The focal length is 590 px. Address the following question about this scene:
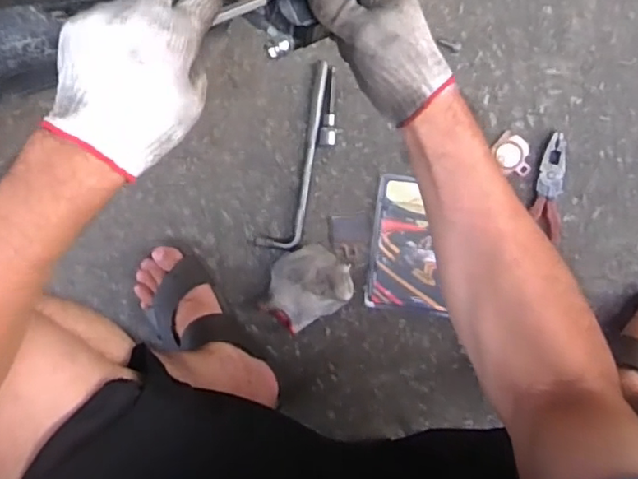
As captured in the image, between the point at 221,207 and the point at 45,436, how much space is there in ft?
1.323

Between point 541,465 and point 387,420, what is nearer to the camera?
point 541,465

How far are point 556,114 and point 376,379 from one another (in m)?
0.397

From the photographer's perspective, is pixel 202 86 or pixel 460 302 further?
pixel 460 302

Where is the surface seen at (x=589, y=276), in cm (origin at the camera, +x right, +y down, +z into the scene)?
(33.6, 4.7, 74.7)

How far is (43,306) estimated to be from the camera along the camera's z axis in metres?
0.437

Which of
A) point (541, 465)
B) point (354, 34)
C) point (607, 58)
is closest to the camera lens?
point (541, 465)

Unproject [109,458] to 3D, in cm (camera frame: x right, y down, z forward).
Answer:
(-16.5, 17.2, 45.4)

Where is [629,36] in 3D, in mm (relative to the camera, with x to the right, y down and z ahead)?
(368, -241, 716)

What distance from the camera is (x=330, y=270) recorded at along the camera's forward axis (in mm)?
722

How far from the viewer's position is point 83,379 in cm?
41.8

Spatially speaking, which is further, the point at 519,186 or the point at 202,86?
the point at 519,186

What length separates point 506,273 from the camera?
0.405 meters

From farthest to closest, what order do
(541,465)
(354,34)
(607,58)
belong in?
(607,58) > (354,34) > (541,465)

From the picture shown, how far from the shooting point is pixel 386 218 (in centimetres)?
74.0

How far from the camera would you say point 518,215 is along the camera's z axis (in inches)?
16.29

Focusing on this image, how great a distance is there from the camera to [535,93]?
2.370 feet

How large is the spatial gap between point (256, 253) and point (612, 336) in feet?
1.483

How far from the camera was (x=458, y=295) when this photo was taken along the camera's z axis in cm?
43.4

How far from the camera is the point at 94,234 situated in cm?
76.8

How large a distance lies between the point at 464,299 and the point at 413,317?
32.8 cm

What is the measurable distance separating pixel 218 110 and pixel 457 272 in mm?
428

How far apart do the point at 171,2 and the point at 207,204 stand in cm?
41.1
